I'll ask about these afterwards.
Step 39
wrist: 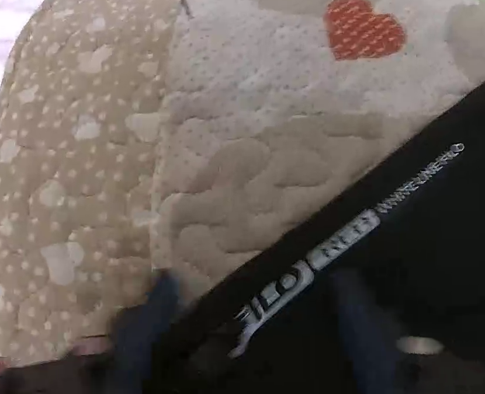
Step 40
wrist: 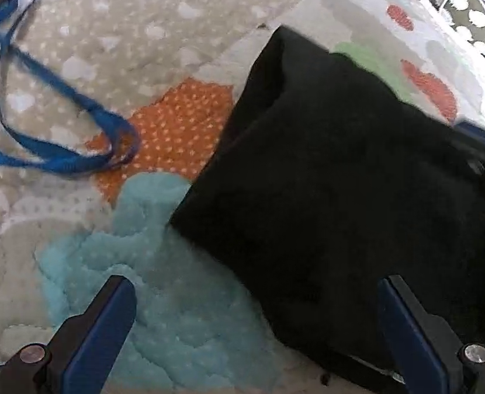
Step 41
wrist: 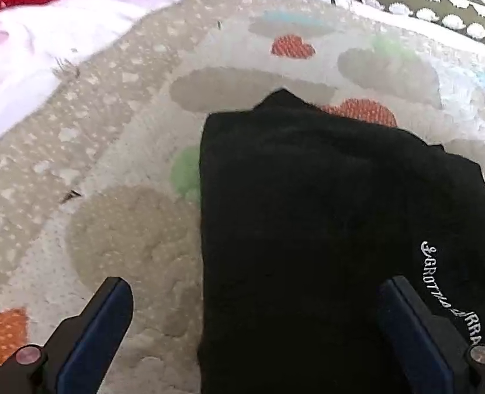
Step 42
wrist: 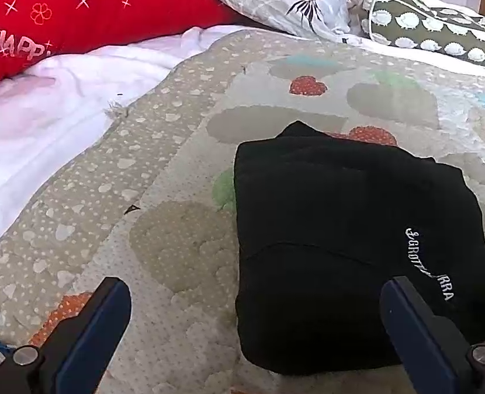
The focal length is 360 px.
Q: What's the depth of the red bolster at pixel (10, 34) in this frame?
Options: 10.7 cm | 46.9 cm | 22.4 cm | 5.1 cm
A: 46.9 cm
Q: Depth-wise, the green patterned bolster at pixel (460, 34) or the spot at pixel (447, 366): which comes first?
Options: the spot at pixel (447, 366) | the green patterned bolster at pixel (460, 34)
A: the spot at pixel (447, 366)
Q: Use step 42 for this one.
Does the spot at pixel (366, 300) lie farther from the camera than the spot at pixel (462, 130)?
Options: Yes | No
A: No
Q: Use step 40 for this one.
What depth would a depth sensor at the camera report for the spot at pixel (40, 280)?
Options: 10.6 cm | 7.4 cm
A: 10.6 cm
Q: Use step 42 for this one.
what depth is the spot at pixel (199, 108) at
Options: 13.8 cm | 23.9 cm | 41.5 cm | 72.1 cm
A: 41.5 cm
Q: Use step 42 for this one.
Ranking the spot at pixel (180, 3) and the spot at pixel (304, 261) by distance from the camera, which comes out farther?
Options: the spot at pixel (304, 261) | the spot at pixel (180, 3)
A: the spot at pixel (180, 3)
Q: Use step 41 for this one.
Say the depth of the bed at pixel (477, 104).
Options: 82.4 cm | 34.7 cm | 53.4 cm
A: 34.7 cm
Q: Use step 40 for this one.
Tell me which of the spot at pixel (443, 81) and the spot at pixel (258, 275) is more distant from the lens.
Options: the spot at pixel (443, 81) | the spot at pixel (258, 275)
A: the spot at pixel (443, 81)
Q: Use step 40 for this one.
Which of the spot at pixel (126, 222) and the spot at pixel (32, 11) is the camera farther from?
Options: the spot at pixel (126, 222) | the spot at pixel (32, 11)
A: the spot at pixel (32, 11)
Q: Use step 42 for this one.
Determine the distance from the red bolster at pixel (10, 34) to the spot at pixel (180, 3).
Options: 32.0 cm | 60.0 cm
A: 32.0 cm
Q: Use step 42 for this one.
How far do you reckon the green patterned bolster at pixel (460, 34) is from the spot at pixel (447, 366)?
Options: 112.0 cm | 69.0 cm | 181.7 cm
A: 69.0 cm
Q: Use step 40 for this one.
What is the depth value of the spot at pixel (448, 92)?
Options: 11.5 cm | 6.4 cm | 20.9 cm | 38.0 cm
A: 38.0 cm
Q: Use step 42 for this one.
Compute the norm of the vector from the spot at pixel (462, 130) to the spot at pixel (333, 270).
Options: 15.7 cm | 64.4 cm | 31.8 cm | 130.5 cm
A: 31.8 cm
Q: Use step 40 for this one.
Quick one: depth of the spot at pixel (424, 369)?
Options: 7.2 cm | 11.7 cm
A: 7.2 cm
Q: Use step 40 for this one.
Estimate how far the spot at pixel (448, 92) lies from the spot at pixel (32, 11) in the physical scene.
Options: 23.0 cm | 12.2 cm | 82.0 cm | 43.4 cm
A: 43.4 cm
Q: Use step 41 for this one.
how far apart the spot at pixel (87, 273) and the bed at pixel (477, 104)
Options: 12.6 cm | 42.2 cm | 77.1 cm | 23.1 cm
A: 42.2 cm
